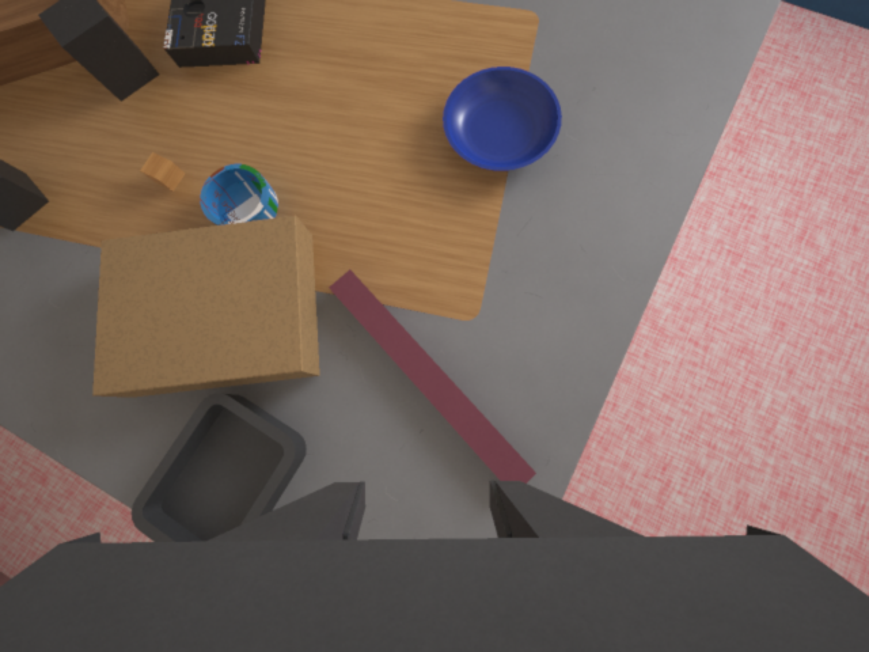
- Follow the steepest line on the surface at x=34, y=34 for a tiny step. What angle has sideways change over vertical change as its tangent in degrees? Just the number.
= 0
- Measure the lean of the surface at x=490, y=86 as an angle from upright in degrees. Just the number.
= 48
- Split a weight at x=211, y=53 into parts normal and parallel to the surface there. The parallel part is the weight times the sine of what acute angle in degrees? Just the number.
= 89
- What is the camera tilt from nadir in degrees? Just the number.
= 12
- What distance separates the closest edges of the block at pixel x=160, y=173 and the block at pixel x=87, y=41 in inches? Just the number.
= 3
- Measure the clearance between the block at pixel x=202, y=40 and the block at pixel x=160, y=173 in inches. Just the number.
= 4
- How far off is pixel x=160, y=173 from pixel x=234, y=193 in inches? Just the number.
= 2
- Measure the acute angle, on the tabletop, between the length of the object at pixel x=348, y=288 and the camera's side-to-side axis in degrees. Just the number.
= 48
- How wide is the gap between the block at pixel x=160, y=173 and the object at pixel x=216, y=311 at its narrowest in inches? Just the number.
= 2
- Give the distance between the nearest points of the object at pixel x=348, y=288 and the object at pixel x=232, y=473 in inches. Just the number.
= 3
